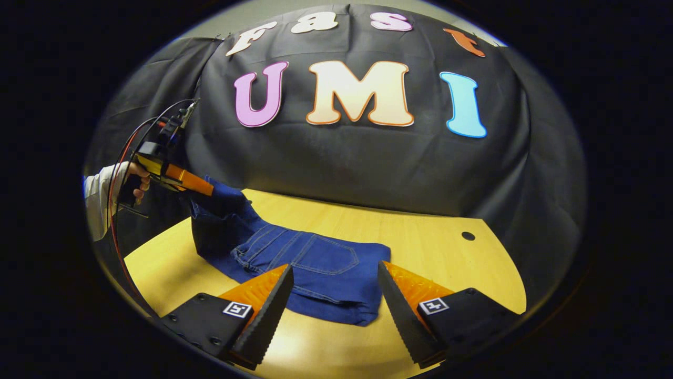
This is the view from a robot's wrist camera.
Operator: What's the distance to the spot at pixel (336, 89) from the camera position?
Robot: About 48 cm
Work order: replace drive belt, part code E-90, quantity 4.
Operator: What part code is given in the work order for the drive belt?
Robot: The part code for the drive belt is E-90.
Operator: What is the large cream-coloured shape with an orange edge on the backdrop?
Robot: The letter M
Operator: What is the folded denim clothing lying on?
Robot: It is lying on a light wooden table.
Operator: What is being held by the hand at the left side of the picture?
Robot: It is a black and orange hand-held gripper with cables attached.
